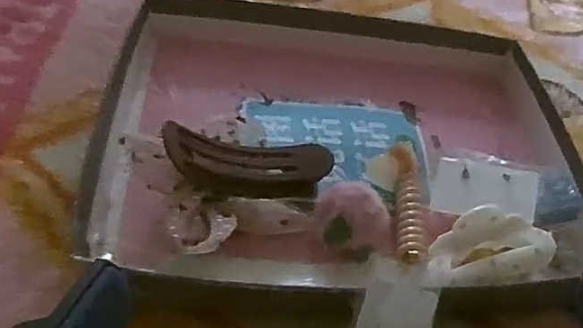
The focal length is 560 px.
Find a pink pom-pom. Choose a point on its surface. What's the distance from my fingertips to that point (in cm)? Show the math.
Where the fingertips would meet: at (348, 260), depth ≈ 13.1 cm
Pink pom-pom: at (353, 218), depth ≈ 28.6 cm
Forward = object depth − fingertip depth = 28.6 − 13.1 = 15.5 cm
Right of the fingertips ≈ 0.2 cm
Down from the fingertips ≈ 1.8 cm
Distance = √(forward² + right² + down²) = √(15.5² + 0.2² + 1.8²) = 15.6 cm
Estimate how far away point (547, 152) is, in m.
0.386
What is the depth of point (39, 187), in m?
0.283
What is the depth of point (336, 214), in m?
0.285
